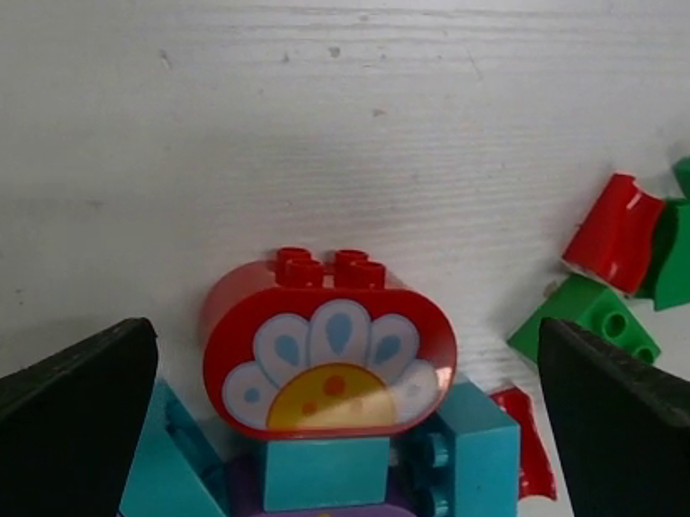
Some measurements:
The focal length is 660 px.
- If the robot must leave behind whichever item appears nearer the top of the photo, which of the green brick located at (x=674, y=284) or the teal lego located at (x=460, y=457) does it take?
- the teal lego
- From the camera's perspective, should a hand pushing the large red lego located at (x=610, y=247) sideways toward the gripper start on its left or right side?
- right
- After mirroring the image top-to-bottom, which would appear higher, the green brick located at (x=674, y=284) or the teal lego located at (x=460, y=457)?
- the teal lego
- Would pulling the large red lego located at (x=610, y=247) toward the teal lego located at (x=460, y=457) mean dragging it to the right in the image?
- no
